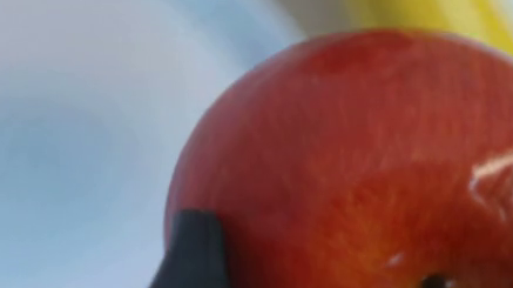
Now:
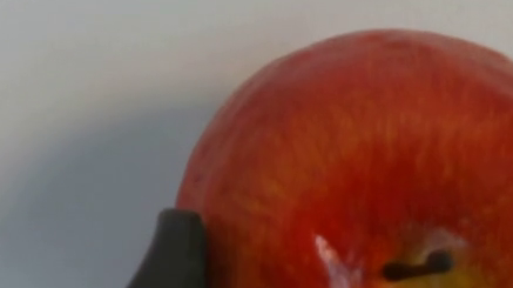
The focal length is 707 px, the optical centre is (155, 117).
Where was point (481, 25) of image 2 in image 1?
out of view
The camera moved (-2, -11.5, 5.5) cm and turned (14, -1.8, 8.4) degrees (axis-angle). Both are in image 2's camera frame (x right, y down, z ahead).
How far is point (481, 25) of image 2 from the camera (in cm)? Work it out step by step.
Match in image 1: out of view, so can't triangulate
Depth by eye ≈ 17.0 cm
